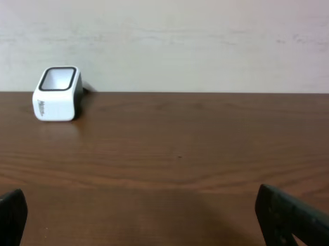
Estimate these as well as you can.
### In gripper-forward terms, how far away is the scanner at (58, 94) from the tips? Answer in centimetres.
It's 37.6 centimeters.

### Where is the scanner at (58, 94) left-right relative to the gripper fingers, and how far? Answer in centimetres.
16.4 centimeters to the left.

